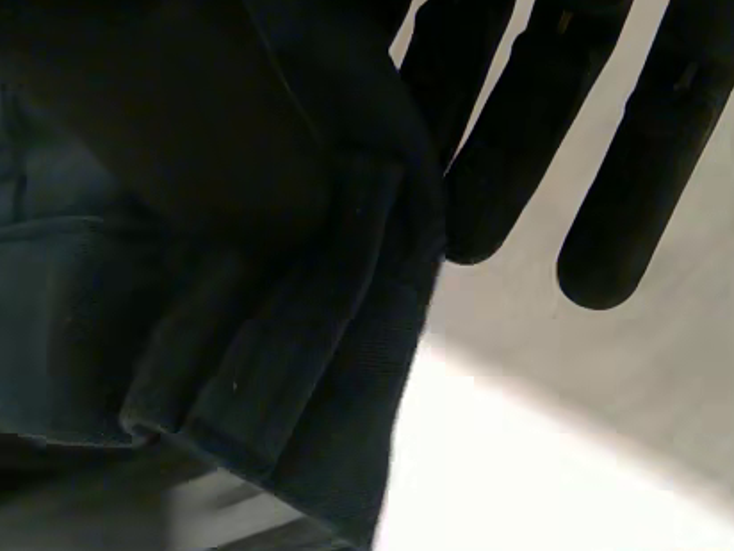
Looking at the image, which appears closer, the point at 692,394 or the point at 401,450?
the point at 401,450

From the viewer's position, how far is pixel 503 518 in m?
0.438

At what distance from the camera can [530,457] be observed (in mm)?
521

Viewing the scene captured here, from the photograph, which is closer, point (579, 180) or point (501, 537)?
point (501, 537)

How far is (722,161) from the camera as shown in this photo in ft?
1.893

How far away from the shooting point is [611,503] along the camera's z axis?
1.673 feet

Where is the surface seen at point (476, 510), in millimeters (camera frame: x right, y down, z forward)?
(68, 147, 434)

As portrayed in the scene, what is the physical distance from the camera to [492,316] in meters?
0.672

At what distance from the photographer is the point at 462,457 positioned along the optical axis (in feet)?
1.585

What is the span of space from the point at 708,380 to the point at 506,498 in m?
0.279

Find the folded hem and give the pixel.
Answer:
(289,380)

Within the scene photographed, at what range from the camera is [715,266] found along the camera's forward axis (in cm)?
60.0

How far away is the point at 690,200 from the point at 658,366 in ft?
0.506

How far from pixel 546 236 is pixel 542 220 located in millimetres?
15

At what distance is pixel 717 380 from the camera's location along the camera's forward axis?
2.051 feet

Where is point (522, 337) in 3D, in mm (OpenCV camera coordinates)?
(149, 60, 668)

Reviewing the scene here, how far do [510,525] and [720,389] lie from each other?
0.305 metres
